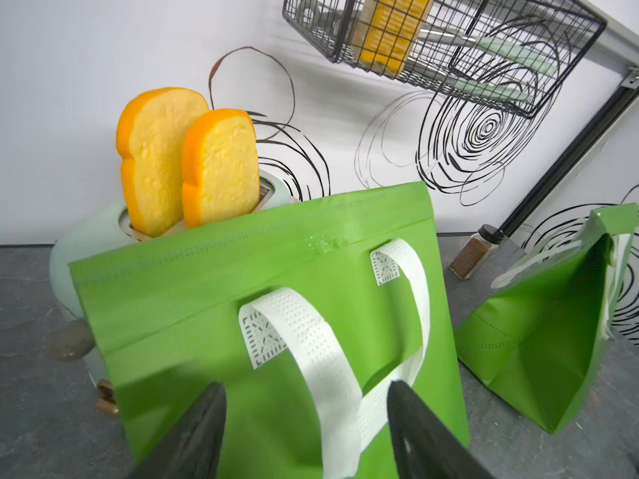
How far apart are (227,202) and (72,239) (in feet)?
0.361

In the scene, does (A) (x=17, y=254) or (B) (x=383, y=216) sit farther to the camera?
(A) (x=17, y=254)

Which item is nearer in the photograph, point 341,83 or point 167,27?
point 167,27

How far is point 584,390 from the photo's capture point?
32.5 cm

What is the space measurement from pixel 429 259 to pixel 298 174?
1.034 feet

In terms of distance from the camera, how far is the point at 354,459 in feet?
0.383

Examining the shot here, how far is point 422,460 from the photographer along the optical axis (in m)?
0.070

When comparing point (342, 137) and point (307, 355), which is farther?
point (342, 137)

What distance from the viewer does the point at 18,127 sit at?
0.967ft

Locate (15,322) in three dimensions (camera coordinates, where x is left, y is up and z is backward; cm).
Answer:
(32.9, -8.4, -26.9)

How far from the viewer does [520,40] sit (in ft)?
1.532

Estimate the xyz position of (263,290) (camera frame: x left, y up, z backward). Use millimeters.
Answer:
(27, -23, -127)

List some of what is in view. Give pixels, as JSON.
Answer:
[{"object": "pale toaster", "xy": [90, 248]}]

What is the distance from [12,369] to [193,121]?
286mm

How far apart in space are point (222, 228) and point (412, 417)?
10.1 centimetres

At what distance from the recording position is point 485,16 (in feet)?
1.354

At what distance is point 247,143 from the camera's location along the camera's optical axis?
0.244 meters

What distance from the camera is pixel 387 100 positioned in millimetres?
454
